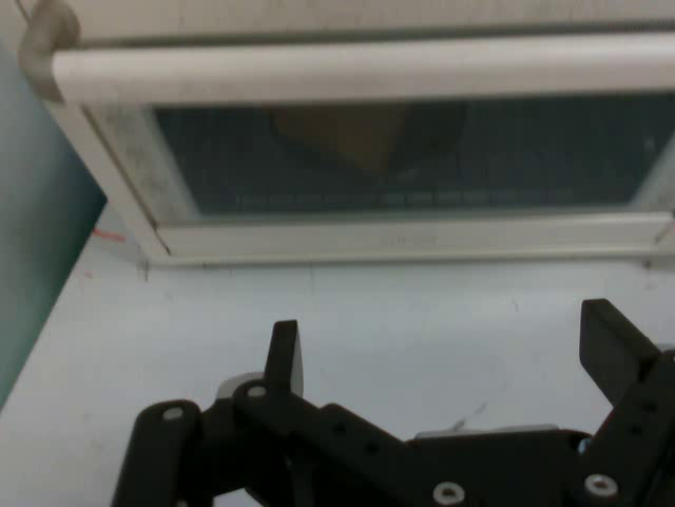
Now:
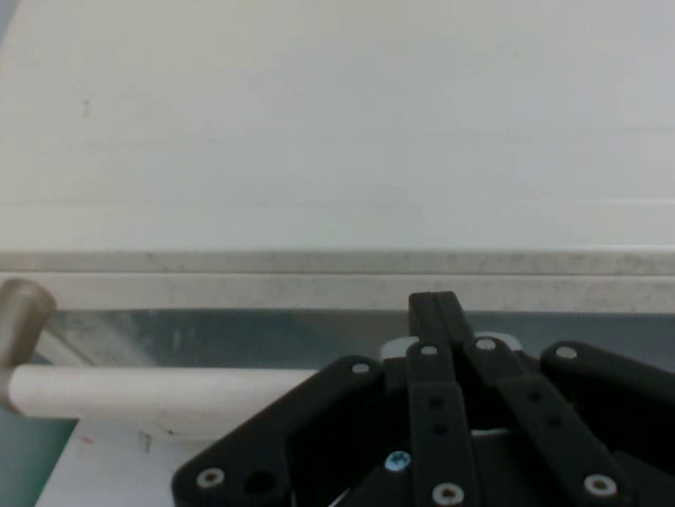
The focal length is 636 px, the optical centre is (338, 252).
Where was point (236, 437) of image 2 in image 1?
on the gripper
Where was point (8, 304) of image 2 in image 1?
[43, 16]
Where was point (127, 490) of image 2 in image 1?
[127, 313]
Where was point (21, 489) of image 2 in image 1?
[24, 321]
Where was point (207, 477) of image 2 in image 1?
on the gripper
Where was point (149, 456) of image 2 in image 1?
[146, 285]
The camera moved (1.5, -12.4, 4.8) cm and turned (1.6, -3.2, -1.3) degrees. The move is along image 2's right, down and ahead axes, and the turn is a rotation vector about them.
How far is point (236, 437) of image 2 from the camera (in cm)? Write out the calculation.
Same point in image 1: it moves with the camera, so can't triangulate
Depth: about 11.7 cm
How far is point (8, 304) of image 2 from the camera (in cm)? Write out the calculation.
Same point in image 1: (43, 16)
Lens distortion: small
Corrected for the turn = (43, 16) rotated by (-1.6, 3.2, 1.3) degrees = (93, 35)
Disparity in y = 35 - 304 = -269 px
Pixels from centre = 35 - 252 = -217 px
Depth = (focal length * move down - pixels from centre * move ahead) / disparity = (636 * (-12.4) - (-217) * 4.8) / (-269) = (-7886.4 - (-1041.6)) / (-269) = -6844.8 / (-269) = 25.4 cm
